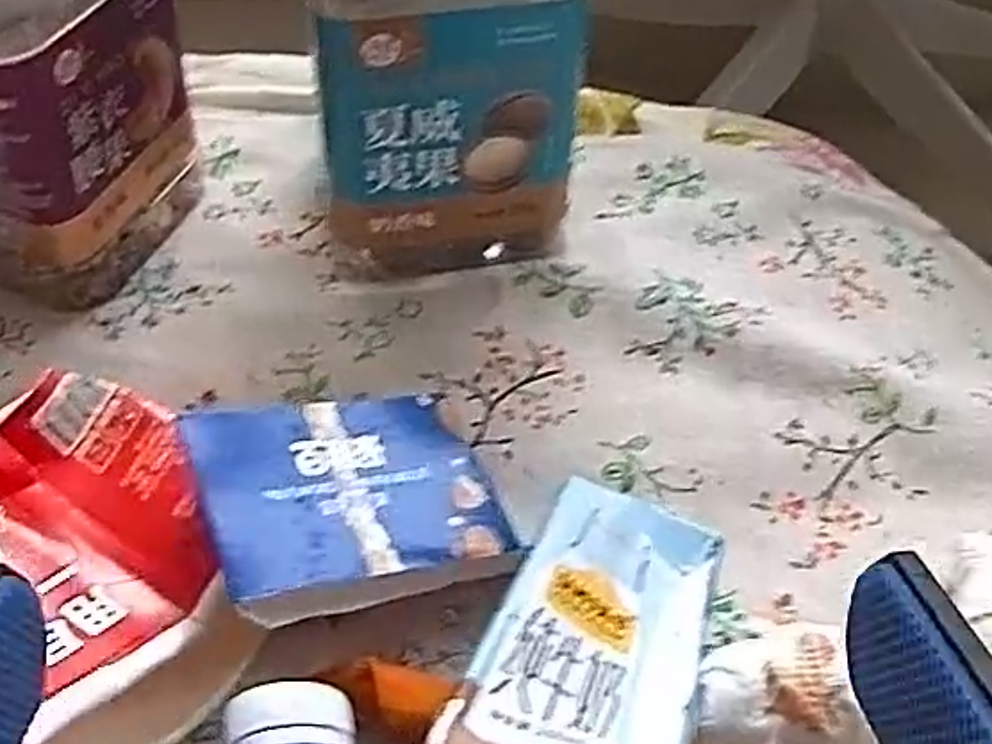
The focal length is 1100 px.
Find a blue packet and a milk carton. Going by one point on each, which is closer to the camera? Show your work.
Blue packet: pixel (343, 500), depth ≈ 29.2 cm
Milk carton: pixel (584, 669), depth ≈ 25.6 cm
Depths: 25.6 < 29.2
Closer: milk carton
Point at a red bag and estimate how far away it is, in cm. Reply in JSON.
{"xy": [41, 545], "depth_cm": 28.5}
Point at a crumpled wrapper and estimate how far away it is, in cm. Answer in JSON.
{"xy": [764, 691], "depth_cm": 26.0}
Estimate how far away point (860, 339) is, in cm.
39.7
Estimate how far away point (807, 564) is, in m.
0.33
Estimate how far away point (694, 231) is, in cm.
43.8
